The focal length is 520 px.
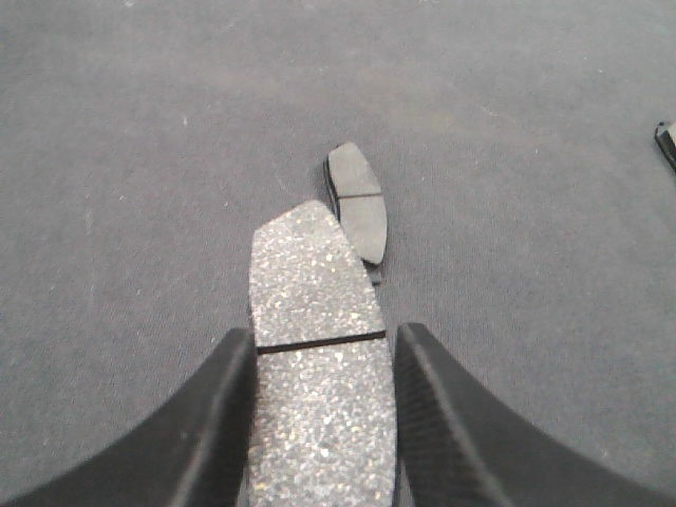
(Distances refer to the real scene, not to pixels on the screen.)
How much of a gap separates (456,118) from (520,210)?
0.314ft

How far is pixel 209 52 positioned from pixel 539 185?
286 millimetres

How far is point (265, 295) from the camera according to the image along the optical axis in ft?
0.443

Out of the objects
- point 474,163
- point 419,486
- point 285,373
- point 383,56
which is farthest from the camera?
point 383,56

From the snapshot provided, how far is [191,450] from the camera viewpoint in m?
0.074

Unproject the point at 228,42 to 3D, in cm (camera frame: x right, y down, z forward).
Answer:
(-8.4, -16.0, 44.3)

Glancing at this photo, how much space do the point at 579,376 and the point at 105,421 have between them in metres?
0.281

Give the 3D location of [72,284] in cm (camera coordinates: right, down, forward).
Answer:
(-15.2, 3.1, 31.2)

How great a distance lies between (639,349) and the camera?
34.8 cm

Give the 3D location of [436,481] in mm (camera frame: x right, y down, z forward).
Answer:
(17, 40, 84)

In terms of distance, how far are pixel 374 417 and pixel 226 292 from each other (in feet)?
0.746

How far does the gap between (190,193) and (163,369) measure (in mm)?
121

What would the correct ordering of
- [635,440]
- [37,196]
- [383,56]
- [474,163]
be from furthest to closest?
1. [383,56]
2. [474,163]
3. [37,196]
4. [635,440]

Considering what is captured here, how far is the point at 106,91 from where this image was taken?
395mm

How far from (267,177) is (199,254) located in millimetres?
77

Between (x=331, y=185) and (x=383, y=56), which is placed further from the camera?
(x=383, y=56)

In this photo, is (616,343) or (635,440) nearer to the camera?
(635,440)

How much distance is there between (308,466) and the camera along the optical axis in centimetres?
10.4

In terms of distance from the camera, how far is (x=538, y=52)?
1.636 ft

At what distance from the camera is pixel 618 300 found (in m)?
0.365

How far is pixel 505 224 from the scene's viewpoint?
383 mm

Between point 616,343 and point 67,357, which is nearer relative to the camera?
point 67,357

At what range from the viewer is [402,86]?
445mm
